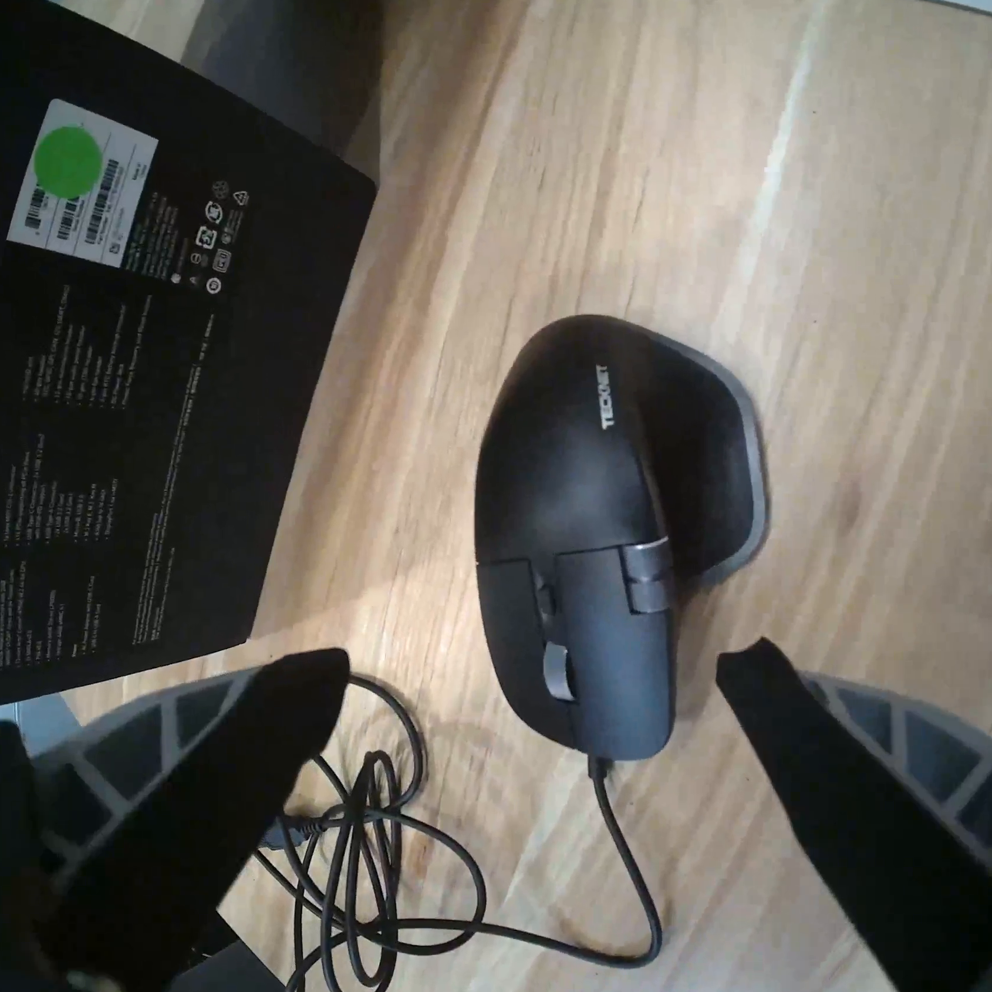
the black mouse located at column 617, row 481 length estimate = 116 mm
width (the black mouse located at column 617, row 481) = 71 mm
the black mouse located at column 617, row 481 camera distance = 129 mm
